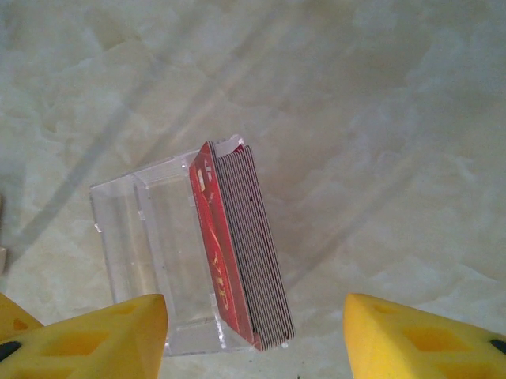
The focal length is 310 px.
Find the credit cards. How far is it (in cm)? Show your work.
Pixel: (236, 245)
Edge pixels: (214, 143), (263, 349)
Size in the image = √((263 - 214)² + (349 - 143)²) = 212 px
Actual size ≈ 9.0 cm
Distance from the camera = focal length · actual size / size in the image = 310 · 9.0 / 212 = 13.2 cm
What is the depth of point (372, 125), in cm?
20.1
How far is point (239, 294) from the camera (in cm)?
13.1
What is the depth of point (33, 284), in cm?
23.7
